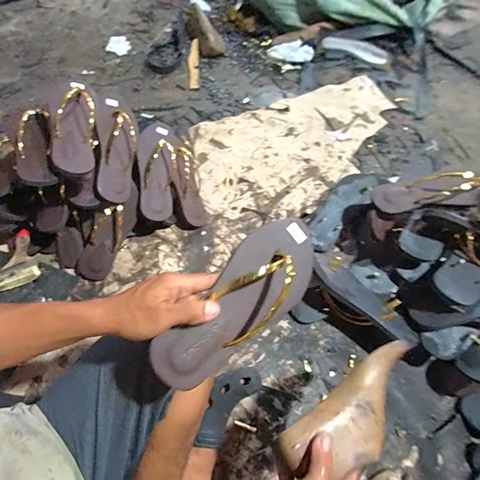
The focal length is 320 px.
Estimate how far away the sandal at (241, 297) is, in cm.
35.8
